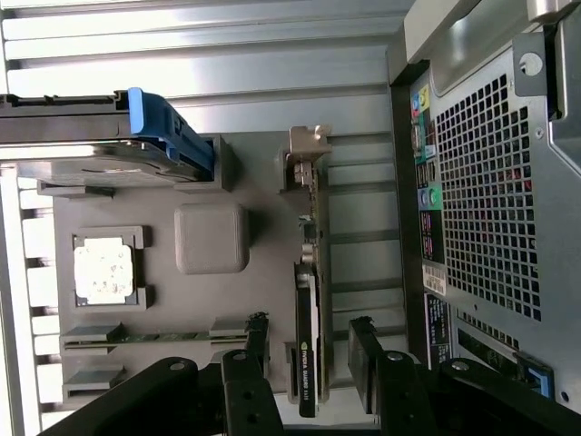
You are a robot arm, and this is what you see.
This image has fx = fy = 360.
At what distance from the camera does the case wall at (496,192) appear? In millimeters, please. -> 179
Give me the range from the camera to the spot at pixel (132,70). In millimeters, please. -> 286
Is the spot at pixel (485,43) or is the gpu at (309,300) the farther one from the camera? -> gpu at (309,300)
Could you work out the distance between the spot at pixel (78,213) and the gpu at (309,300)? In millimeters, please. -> 198
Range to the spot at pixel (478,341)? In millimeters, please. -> 236
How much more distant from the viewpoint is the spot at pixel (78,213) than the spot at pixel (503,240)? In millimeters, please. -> 107
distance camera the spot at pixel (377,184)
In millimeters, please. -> 289
